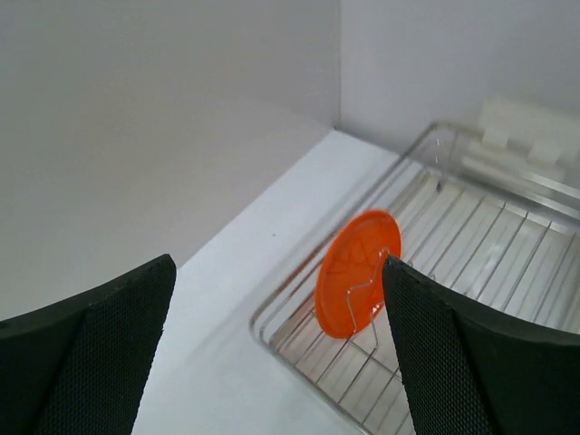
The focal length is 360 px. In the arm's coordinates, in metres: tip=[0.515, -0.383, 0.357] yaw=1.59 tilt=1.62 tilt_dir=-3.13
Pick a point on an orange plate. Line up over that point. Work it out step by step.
Orange plate: pixel (351, 258)
Going straight down, the gripper lands at: (315, 432)
Error right in the picture ~ 0.050 m
Error up in the picture ~ 0.132 m
Picture right, in the arm's axes = (cos(yaw), sin(yaw)) = (cos(1.59), sin(1.59)) = (-0.019, 1.000)
Picture up, in the arm's axes = (-sin(yaw), cos(yaw)) = (-1.000, -0.019)
Move = error right * picture right + error up * picture up = 0.050 * (-0.019, 1.000) + 0.132 * (-1.000, -0.019) = (-0.133, 0.047) m
Goal = tip + move = (0.515, -0.383) + (-0.133, 0.047) = (0.382, -0.336) m
Distance to move = sqrt((-0.133)**2 + 0.047**2) = 0.141 m
Lined up to begin with (within 0.02 m)? 0.141 >= 0.02, so no
